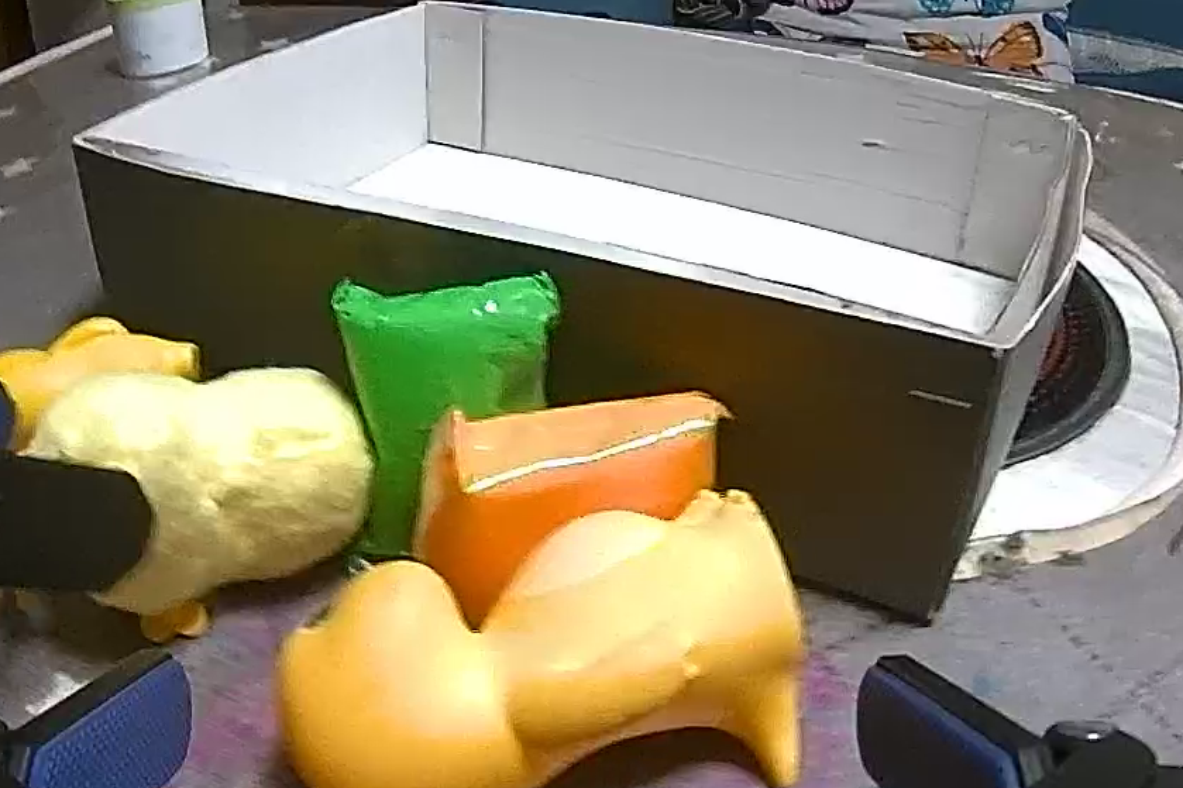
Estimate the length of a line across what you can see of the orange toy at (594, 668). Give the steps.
Physical size ≈ 9.4 cm
Endpoints: (279, 729), (804, 628)
Size in pixels = √((804 - 279)² + (729 - 628)²) = 535 px
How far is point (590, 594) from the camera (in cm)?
17.4
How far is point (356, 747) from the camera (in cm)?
16.7
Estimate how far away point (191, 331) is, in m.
0.32
